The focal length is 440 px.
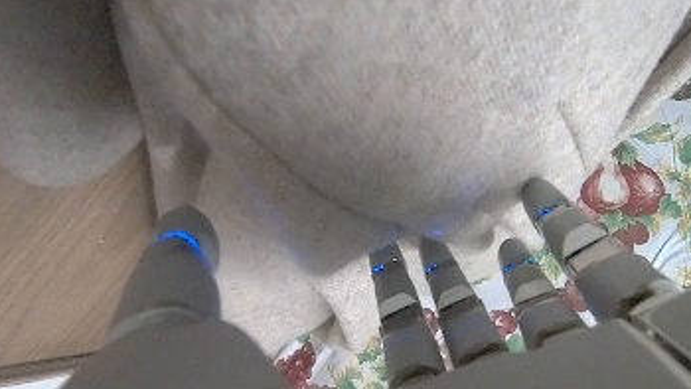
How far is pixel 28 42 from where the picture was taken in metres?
0.155

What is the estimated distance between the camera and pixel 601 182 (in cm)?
51.2

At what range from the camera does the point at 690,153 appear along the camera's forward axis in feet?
1.605

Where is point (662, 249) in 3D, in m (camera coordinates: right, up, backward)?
(0.370, -0.058, -0.471)

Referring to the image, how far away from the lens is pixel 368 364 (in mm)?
545

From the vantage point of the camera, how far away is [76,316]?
28.4 cm

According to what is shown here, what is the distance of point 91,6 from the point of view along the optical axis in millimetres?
160

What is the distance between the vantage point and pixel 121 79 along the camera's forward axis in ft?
0.588

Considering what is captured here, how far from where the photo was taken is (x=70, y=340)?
0.296 meters

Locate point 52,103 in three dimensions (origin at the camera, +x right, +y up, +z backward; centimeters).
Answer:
(-10.0, 2.7, -16.9)

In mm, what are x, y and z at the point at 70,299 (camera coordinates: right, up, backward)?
(-162, -59, -271)

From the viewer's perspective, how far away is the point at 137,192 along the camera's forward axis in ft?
0.829
